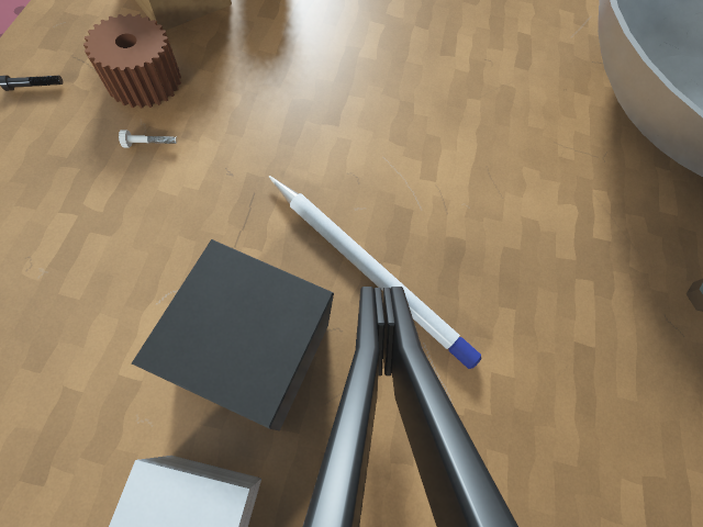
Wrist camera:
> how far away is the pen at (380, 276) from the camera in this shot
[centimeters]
15.9 cm
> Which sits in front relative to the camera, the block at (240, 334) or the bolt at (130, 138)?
The block
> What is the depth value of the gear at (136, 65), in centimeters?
16.9 cm
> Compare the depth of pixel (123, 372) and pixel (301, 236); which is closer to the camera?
Pixel (123, 372)
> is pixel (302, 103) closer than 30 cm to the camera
Yes
